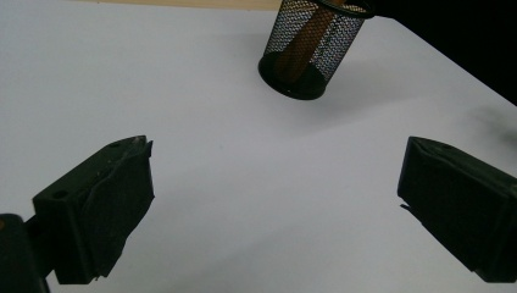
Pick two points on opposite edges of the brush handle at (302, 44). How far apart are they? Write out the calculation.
True size ≈ 2.2 cm
Edges: (294, 38), (313, 51)
Apparent size = √((313 − 294)² + (51 − 38)²) = 23 px
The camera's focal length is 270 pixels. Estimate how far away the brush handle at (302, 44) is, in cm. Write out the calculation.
Depth = focal length × true size ÷ apparent size = 270 × 2.2 ÷ 23 = 25.8 cm
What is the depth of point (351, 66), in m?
0.376
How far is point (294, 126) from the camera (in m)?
0.255
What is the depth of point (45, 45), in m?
0.223
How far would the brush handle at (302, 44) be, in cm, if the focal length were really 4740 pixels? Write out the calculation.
Depth = focal length × true size ÷ apparent size = 4740 × 2.2 ÷ 23 = 453.4 cm
